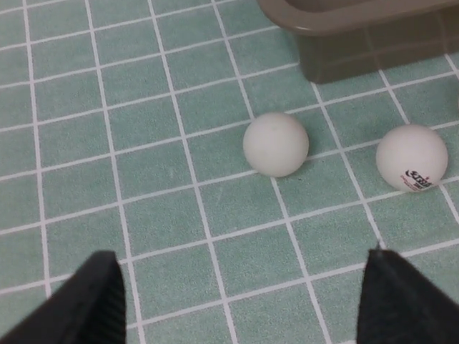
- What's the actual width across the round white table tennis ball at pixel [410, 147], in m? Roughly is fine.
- 0.04m.
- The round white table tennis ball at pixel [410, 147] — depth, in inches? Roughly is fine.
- 14in.
